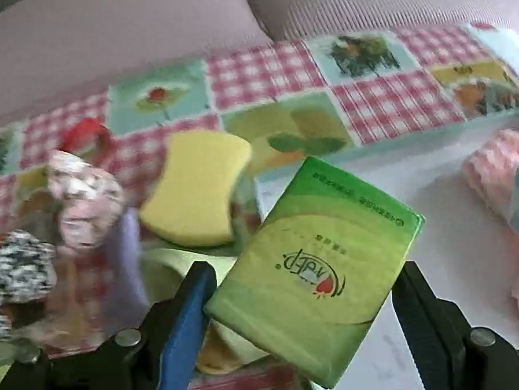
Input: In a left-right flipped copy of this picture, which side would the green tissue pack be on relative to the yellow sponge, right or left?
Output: left
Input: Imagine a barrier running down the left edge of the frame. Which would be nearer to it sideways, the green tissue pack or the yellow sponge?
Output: the yellow sponge
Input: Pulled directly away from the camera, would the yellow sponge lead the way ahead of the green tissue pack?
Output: yes
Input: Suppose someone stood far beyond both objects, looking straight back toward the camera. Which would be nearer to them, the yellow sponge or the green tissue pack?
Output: the yellow sponge
